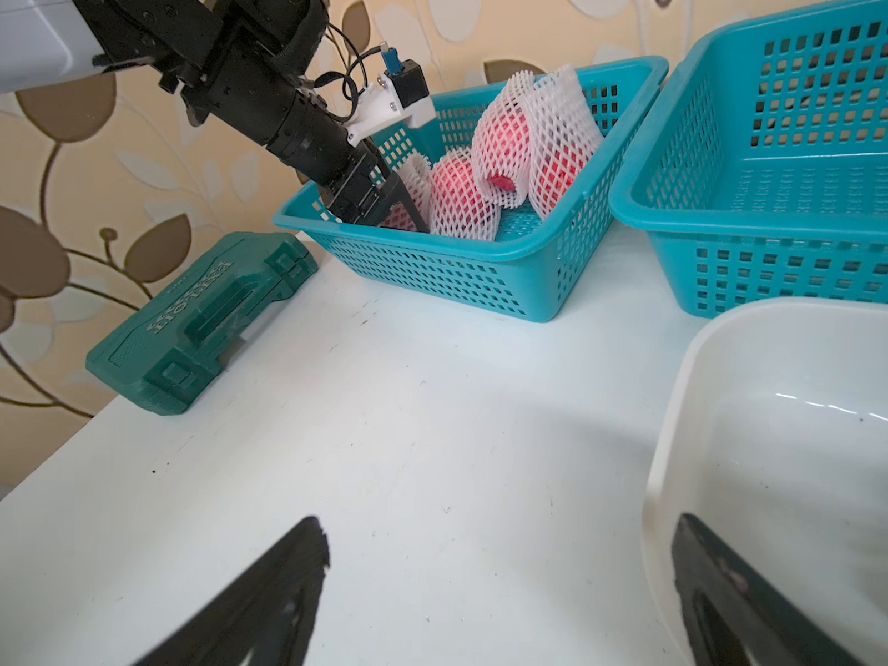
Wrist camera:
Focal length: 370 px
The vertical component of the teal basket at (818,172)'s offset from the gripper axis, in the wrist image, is 56 mm up.
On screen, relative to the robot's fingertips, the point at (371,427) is higher.
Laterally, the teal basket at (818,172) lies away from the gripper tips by 277 mm right.
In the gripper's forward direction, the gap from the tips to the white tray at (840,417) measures 95 mm.
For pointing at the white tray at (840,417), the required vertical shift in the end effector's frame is down.
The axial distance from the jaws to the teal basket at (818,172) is 280 mm.
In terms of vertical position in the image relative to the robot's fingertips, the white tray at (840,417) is further up.
